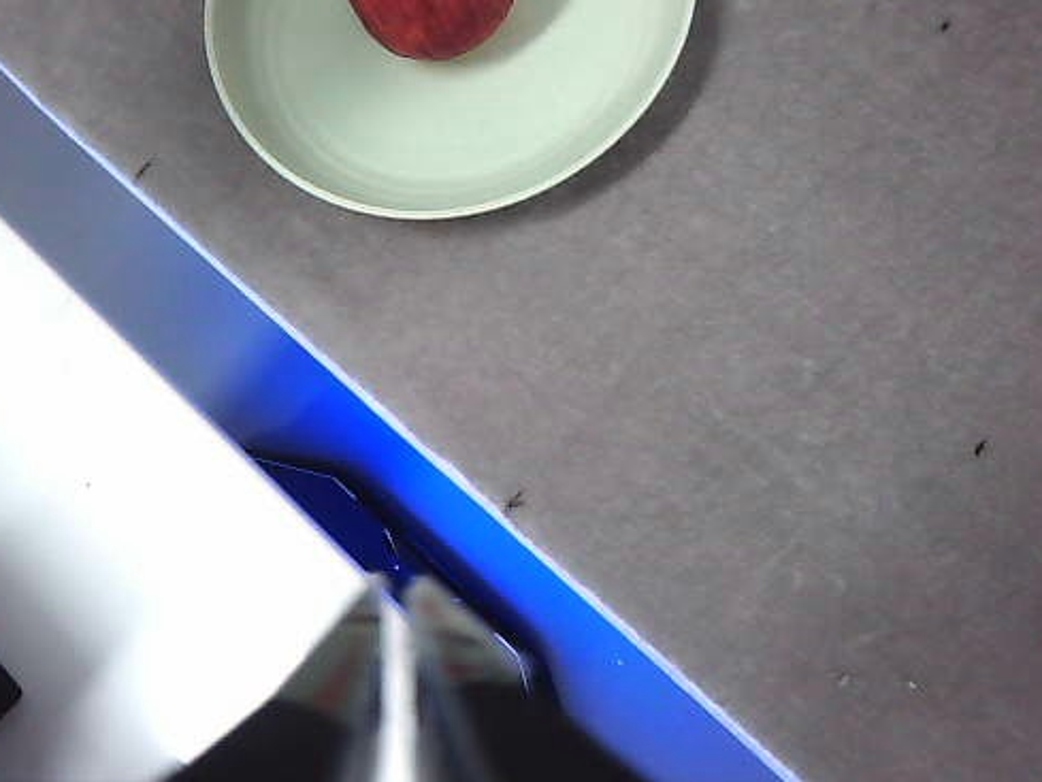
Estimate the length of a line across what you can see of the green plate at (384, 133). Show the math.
Physical size ≈ 18.9 cm
Edge pixels: (212, 67), (672, 67)
Apparent size = 672 - 212 = 460 px
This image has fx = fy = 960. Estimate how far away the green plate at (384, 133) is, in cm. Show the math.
Depth = focal length × physical size / apparent size = 960 × 18.9 / 460 = 39.4 cm
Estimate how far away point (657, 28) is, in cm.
38.0
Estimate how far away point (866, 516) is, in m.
0.343
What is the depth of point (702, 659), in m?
0.343
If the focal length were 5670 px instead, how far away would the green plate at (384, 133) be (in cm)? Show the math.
Depth = focal length × physical size / apparent size = 5670 × 18.9 / 460 = 233.0 cm
